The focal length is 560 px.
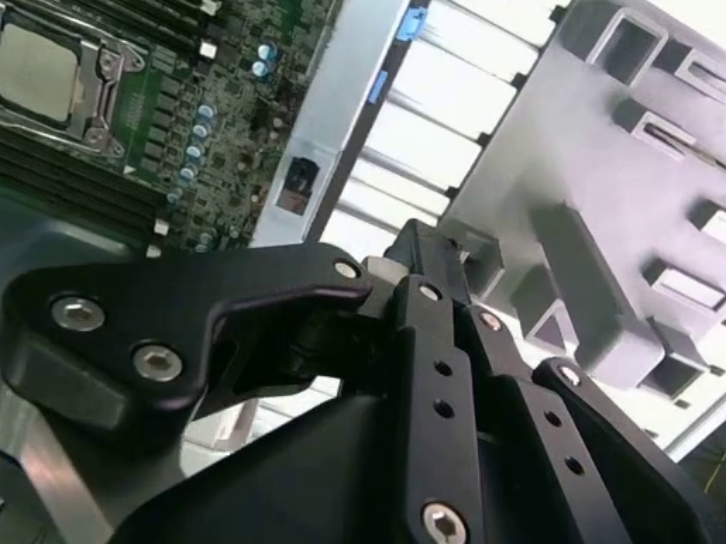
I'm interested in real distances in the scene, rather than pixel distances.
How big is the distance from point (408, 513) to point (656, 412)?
0.460 meters

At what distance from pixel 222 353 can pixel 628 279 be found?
34.7cm

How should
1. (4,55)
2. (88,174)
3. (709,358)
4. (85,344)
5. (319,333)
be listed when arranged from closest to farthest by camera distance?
(85,344) < (319,333) < (4,55) < (88,174) < (709,358)

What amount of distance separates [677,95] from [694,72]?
0.023 metres

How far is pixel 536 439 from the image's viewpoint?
0.087 m

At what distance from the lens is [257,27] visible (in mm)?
302

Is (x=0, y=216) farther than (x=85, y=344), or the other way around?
(x=0, y=216)

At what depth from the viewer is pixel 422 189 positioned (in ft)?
1.188

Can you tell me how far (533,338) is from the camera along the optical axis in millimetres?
363

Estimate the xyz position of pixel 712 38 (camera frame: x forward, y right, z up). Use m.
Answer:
(0.303, 0.195, 0.130)

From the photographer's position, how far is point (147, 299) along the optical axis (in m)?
0.084

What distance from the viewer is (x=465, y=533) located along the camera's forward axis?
65mm

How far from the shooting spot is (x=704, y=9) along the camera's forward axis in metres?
0.296

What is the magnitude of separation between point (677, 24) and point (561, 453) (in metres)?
0.304

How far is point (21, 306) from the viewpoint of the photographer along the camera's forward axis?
73mm

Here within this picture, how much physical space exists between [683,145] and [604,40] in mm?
93

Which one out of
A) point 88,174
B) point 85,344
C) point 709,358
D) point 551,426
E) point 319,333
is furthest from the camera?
point 709,358

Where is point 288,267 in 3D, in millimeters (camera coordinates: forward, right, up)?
(109, -14, 1)

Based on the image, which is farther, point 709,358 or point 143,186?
point 709,358

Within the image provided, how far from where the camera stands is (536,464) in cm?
8.3

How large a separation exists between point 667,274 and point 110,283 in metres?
0.366

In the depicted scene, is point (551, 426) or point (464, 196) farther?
point (464, 196)

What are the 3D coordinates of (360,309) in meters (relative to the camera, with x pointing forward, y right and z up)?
(0.116, 0.000, -0.008)
